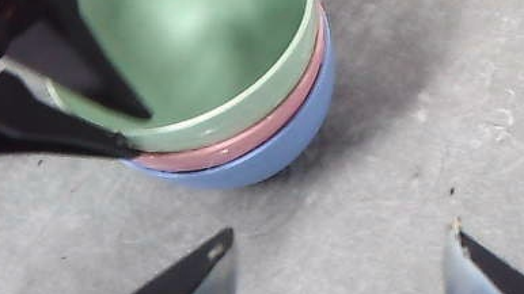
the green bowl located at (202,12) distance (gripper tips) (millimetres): 293
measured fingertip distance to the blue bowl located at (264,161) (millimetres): 201
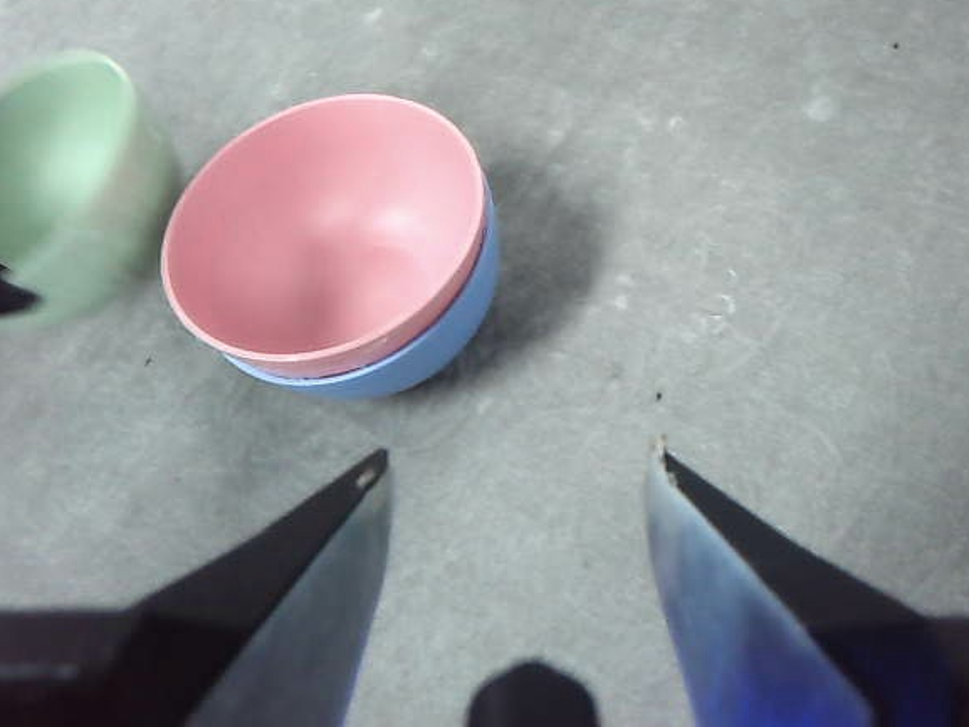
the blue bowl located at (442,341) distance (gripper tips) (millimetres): 199
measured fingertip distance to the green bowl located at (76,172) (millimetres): 440
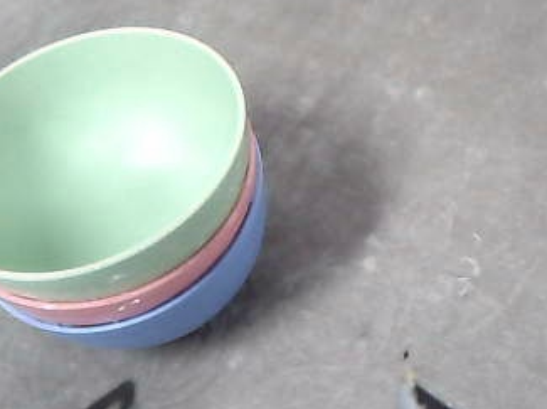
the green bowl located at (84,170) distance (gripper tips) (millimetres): 314
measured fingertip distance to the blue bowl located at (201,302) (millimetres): 214
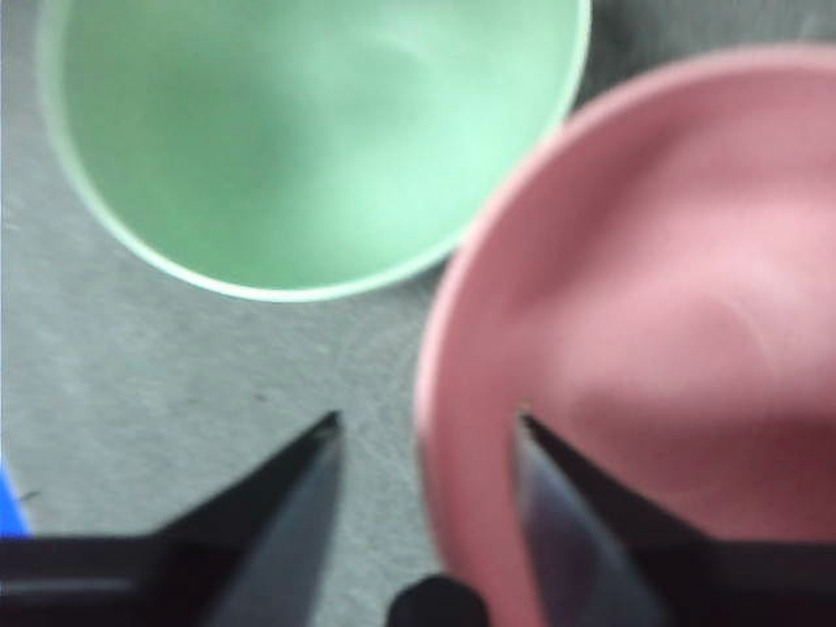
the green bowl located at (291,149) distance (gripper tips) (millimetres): 138
